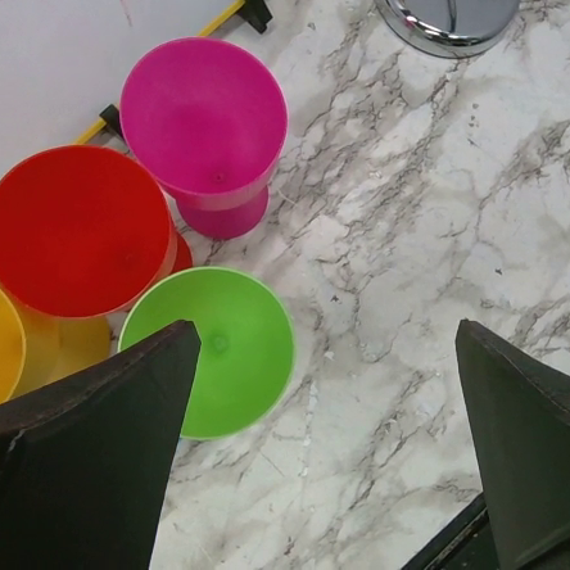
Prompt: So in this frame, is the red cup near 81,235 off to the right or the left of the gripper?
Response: left

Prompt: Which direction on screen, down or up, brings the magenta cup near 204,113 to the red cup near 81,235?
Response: down

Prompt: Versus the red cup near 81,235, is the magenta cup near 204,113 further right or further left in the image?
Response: right

